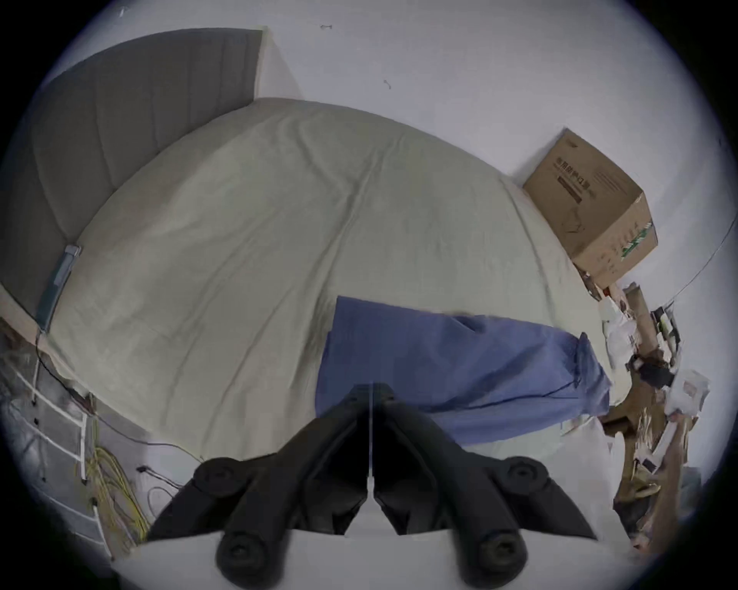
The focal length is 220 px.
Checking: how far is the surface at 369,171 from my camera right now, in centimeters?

Seen from the camera, the surface at 369,171 lies at a depth of 41.3 centimeters.

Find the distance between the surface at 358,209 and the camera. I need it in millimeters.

The distance between the lens and the surface at 358,209 is 336 millimeters.

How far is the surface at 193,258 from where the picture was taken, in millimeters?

From the lens, the surface at 193,258 is about 208 millimeters away.

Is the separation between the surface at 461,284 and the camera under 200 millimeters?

no

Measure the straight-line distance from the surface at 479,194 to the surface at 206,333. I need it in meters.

Between the surface at 479,194 and the surface at 206,333, the distance is 0.714 meters.

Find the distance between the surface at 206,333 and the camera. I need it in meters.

The estimated depth of the surface at 206,333 from the camera is 0.177 meters.

